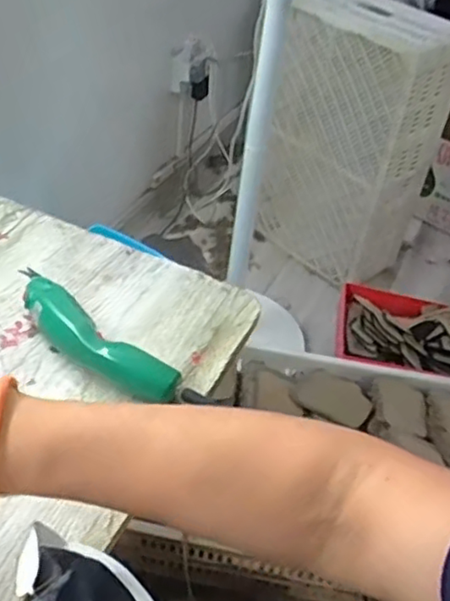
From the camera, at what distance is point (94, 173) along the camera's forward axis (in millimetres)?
1659

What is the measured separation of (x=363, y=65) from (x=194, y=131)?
2.090ft

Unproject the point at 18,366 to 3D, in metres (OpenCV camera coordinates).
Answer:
(-0.214, 0.069, 0.667)

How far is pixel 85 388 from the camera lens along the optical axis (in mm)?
662

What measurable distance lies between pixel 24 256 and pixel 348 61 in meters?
0.916

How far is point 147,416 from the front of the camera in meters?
0.368

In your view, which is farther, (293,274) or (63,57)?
(293,274)

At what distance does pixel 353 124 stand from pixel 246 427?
122.4cm

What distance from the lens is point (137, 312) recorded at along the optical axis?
2.443 ft

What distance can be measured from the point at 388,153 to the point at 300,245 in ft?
1.268

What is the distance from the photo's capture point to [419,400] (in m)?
1.157

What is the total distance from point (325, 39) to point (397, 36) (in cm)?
15.5

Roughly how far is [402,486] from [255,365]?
0.841m

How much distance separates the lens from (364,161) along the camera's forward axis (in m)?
1.472

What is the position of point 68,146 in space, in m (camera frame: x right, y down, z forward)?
(-0.369, -0.363, 1.555)

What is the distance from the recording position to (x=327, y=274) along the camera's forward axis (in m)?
1.683

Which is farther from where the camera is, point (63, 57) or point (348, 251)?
point (348, 251)

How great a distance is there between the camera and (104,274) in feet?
2.594

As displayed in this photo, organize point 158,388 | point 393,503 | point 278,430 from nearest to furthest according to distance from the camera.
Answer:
point 393,503
point 278,430
point 158,388

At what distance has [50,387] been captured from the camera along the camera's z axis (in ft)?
2.154

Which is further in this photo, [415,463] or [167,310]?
[167,310]

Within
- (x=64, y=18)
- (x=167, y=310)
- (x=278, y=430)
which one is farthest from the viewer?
(x=64, y=18)

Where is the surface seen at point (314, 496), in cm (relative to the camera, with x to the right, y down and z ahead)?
(4.7, 10.4, 34.4)
